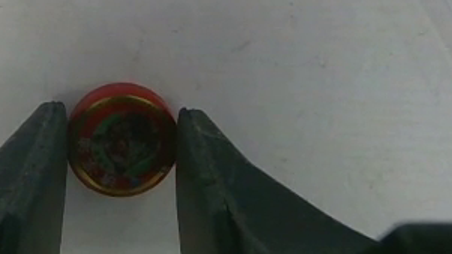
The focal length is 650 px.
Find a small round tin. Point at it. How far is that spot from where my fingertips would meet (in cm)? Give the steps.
Where the fingertips would meet: at (120, 121), depth ~ 14.9 cm
Small round tin: at (122, 128), depth ~ 14.6 cm
Ahead = object depth - fingertip depth = 14.6 - 14.9 = -0.3 cm
Right of the fingertips ~ 0.1 cm
Down from the fingertips ~ 0.1 cm
Distance = sqrt(ahead**2 + right**2 + down**2) = sqrt((-0.3)**2 + 0.1**2 + 0.1**2) = 0.3 cm
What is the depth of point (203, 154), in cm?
11.0
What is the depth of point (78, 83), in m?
0.150
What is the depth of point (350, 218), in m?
0.164
